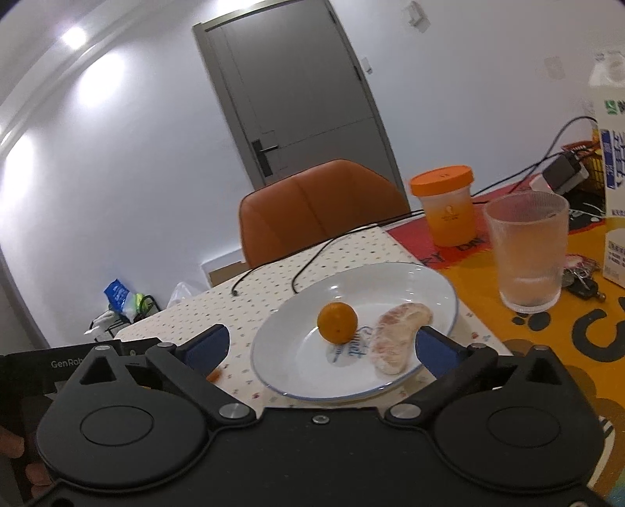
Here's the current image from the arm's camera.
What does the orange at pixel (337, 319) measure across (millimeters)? I'd put it at 40 millimetres.
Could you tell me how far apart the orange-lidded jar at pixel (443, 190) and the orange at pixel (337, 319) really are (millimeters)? Around 233 millimetres.
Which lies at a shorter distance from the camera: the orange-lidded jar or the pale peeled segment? The pale peeled segment is in front.
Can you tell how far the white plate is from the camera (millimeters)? It's 285 millimetres away.
